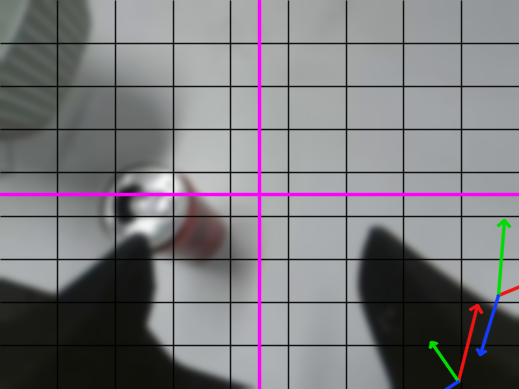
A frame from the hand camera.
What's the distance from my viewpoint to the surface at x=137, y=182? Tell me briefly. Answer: Roughly 236 millimeters.
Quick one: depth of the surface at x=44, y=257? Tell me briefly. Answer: 368 millimeters, roughly.
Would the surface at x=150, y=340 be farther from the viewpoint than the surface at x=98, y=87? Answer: no
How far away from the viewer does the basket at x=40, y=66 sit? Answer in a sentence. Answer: It's about 255 millimeters away.
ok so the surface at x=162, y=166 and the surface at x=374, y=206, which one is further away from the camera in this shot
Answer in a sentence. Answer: The surface at x=374, y=206 is the farther one.
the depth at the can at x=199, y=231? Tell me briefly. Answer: Roughly 263 millimeters.
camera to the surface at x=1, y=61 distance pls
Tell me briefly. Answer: Close to 224 millimeters.
